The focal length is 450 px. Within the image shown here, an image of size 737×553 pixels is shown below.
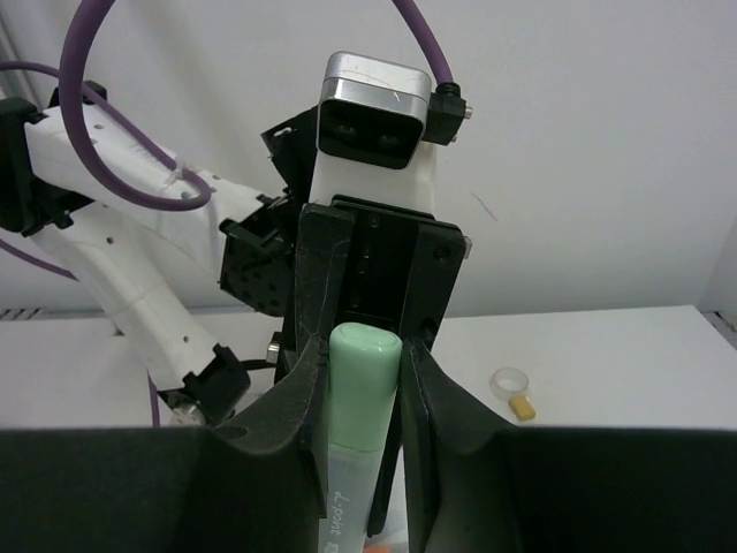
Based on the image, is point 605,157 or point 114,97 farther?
point 605,157

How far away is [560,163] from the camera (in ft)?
2.40

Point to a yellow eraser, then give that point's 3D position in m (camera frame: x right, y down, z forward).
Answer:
(524, 406), at (0.193, 0.162, 0.579)

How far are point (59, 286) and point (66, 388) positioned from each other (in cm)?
28.6

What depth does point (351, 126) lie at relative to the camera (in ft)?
0.59

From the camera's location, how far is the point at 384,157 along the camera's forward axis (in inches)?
7.46

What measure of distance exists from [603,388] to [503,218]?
1.066 ft

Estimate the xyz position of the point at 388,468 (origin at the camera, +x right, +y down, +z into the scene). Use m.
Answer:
(0.005, 0.071, 0.169)

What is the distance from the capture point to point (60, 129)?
323 millimetres

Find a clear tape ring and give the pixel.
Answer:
(508, 381)

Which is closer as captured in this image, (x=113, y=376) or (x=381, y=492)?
(x=381, y=492)

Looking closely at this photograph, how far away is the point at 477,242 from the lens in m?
0.82

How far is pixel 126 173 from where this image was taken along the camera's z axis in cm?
31.6

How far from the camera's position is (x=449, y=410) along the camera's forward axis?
3.41 inches

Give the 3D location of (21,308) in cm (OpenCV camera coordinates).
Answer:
(-70.9, 5.7, 90.0)

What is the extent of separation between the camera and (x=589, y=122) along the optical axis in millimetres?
694

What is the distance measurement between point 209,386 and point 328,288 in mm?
341

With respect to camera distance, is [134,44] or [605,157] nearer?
[134,44]

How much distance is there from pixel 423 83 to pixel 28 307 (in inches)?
40.55
